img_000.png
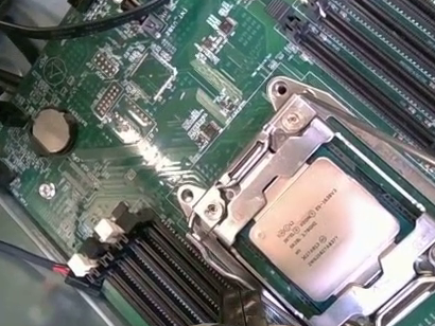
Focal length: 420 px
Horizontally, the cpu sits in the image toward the right.
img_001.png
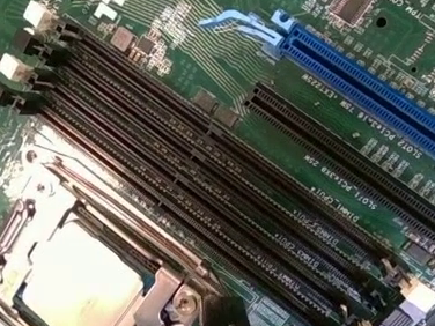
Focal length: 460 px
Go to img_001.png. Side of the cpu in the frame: left.
